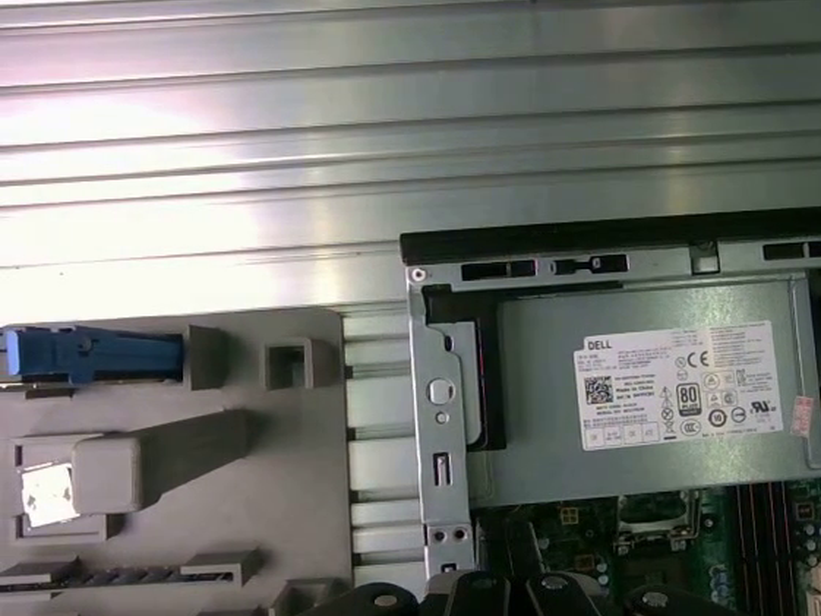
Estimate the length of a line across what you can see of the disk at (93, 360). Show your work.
Real span ≈ 2.4 cm
Endpoints: (93, 328), (93, 382)
Span in pixels = 382 − 328 = 54 px
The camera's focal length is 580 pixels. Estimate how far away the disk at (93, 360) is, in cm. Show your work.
Depth = focal length × real span / span in pixels = 580 × 2.4 / 54 = 25.8 cm
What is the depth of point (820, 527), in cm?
35.1
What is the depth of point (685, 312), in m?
0.22
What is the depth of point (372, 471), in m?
0.37
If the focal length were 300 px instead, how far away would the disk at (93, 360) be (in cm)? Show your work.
Depth = focal length × real span / span in pixels = 300 × 2.4 / 54 = 13.3 cm
